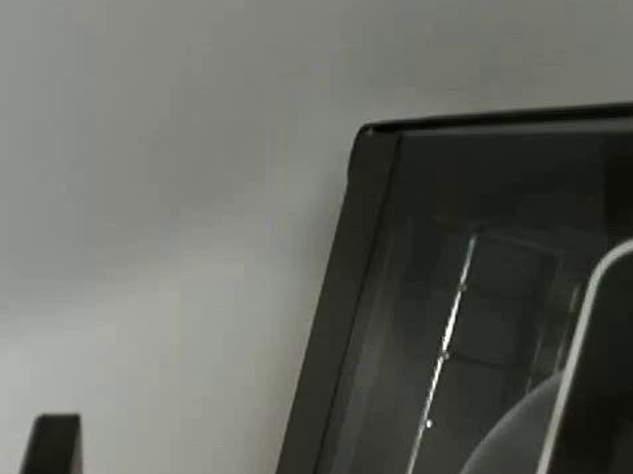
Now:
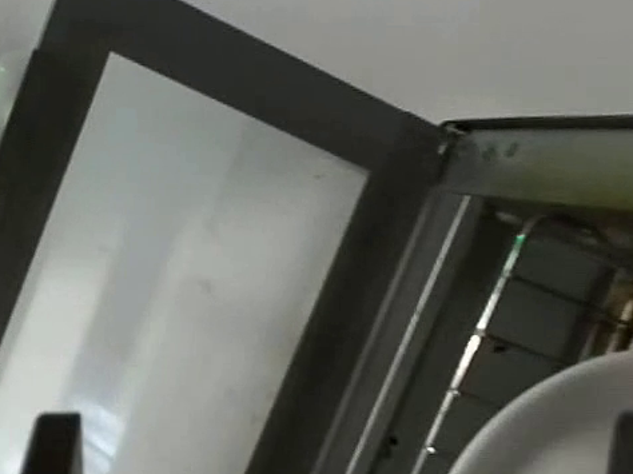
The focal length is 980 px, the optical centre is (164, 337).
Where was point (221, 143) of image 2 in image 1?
[130, 181]
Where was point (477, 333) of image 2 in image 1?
[441, 355]
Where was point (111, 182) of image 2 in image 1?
[16, 241]
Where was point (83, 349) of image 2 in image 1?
[12, 429]
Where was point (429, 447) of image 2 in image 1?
out of view
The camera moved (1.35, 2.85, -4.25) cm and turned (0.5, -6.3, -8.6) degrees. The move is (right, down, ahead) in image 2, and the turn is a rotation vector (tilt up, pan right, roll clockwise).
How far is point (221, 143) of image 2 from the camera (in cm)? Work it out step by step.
Match in image 1: (130, 181)
Lens distortion: small
Without the rotation = (130, 181) rotated by (-0.5, 6.3, 8.6) degrees = (261, 194)
Parallax in y = 194 − 143 = 51 px
Pixels from centre = 194 − 337 = -143 px
Depth = (focal length × move down − pixels from centre × move ahead) ÷ parallax = (980 × 2.85 − (-143) × (-4.25)) ÷ 51 = (2793 − 607.75) ÷ 51 = 2185.25 ÷ 51 = 42.8 cm
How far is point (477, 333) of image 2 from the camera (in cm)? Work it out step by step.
Match in image 1: (441, 355)
Lens distortion: small
Without the rotation = (441, 355) rotated by (-0.5, 6.3, 8.6) degrees = (555, 415)
Parallax in y = 415 − 333 = 82 px
Pixels from centre = 415 − 337 = 78 px
Depth = (focal length × move down − pixels from centre × move ahead) ÷ parallax = (980 × 2.85 − 78 × (-4.25)) ÷ 82 = (2793 − (-331.5)) ÷ 82 = 3124.5 ÷ 82 = 38.1 cm
